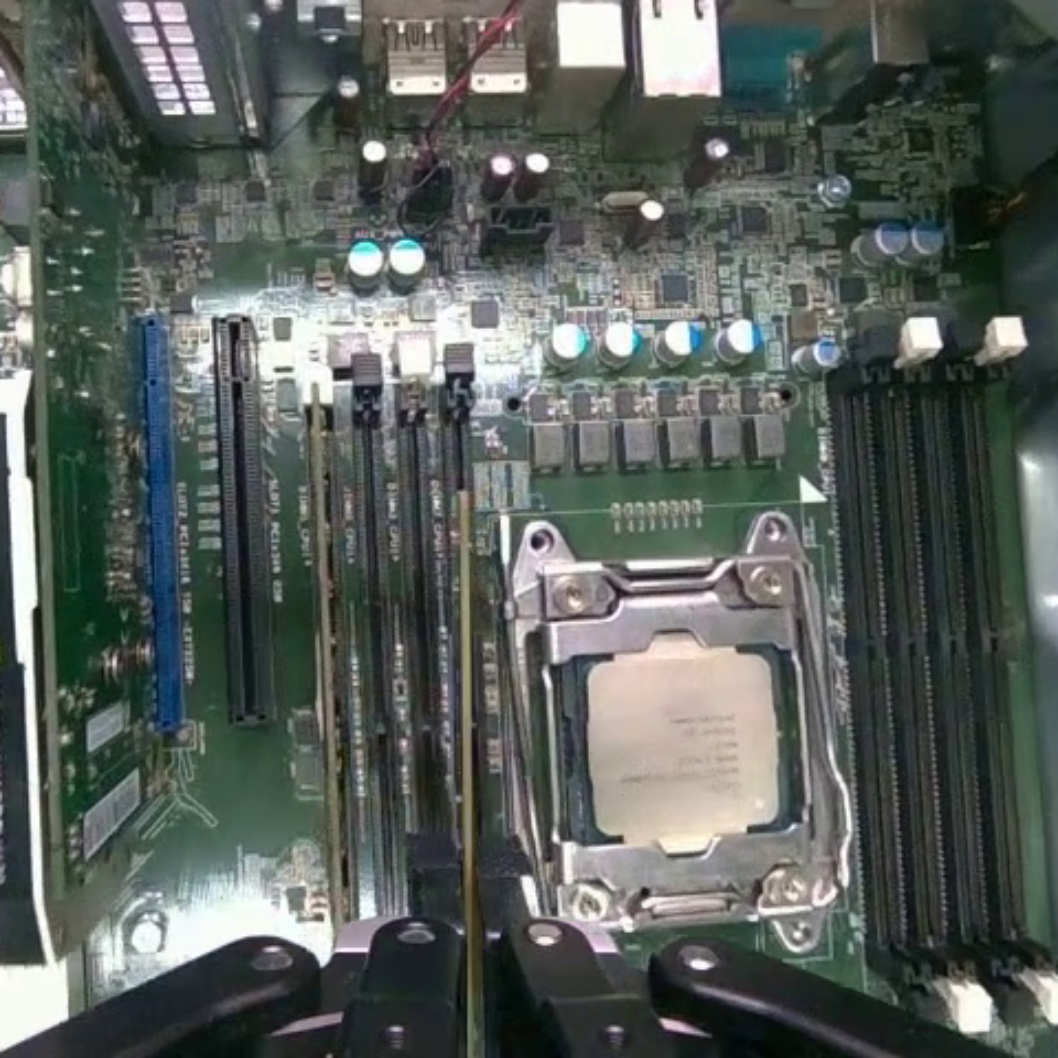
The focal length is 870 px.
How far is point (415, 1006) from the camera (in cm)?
9.6
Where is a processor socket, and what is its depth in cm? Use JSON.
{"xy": [675, 737], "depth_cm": 19.6}
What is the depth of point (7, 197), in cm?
19.9
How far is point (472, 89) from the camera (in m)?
0.191
